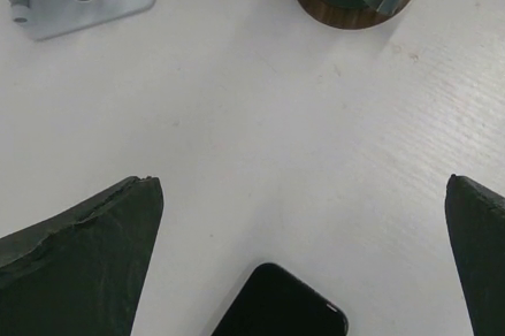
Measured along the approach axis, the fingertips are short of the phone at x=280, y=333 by 16mm.
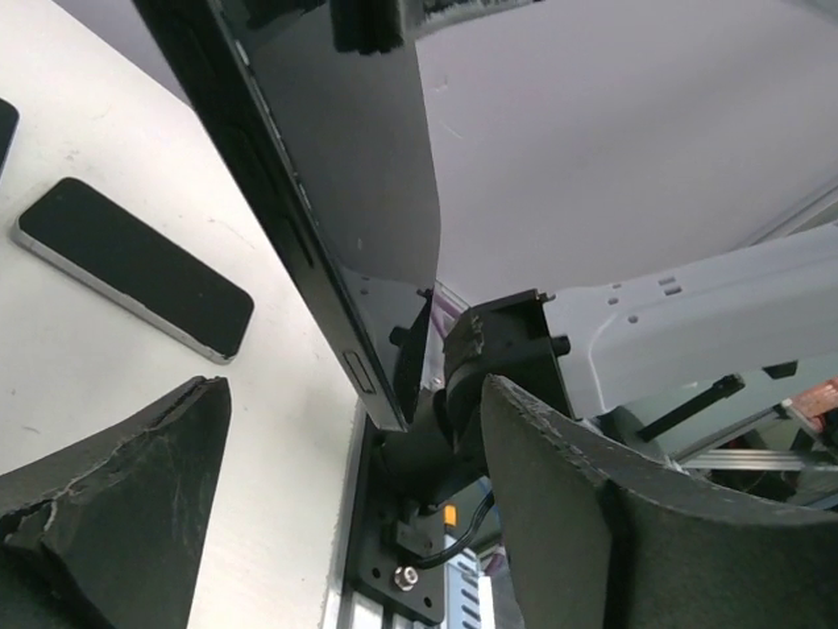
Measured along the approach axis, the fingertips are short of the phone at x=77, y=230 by 176mm.
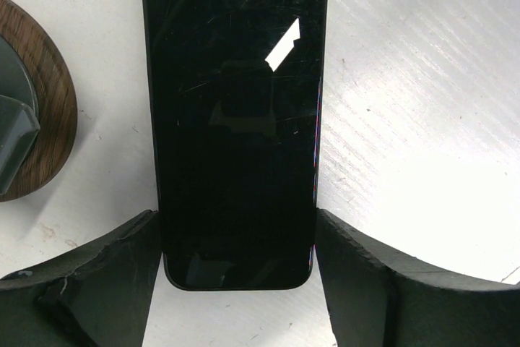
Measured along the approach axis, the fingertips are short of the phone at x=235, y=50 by 37mm.
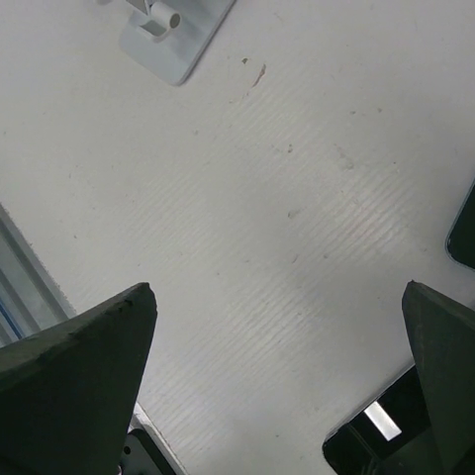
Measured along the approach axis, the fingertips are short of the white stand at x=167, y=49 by 231mm.
